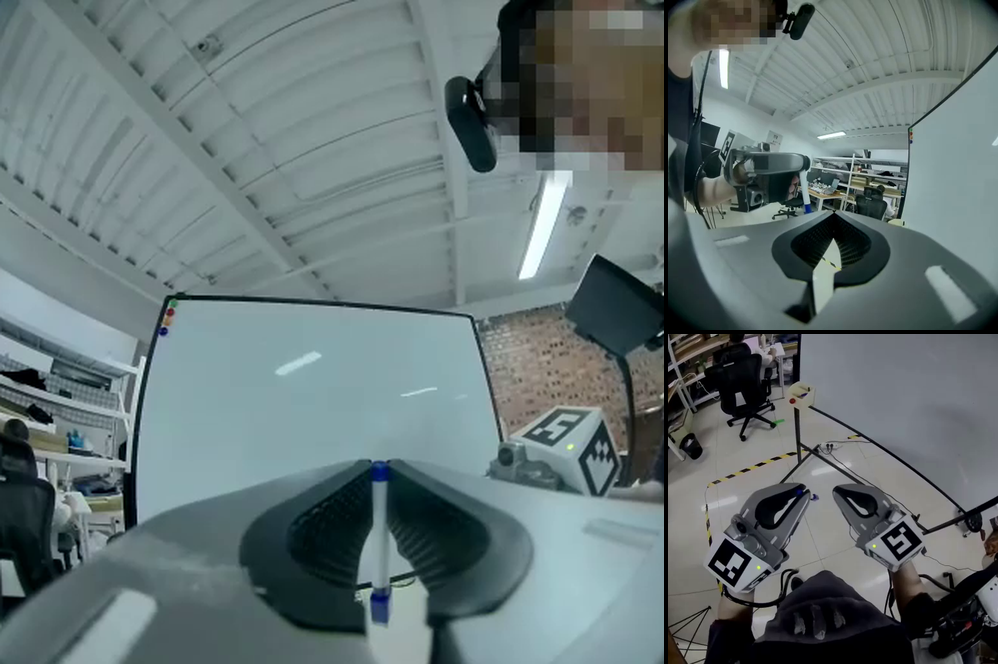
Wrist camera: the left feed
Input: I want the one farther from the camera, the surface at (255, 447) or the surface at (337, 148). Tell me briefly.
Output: the surface at (337, 148)
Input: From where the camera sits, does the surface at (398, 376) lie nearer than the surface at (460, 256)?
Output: Yes
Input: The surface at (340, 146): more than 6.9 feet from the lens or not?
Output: No
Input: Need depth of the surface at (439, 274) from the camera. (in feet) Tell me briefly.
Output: 7.5 feet from the camera.
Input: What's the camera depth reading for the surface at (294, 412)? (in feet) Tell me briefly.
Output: Depth: 2.0 feet.
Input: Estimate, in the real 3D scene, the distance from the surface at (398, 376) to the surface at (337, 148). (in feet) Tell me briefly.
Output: approx 4.7 feet
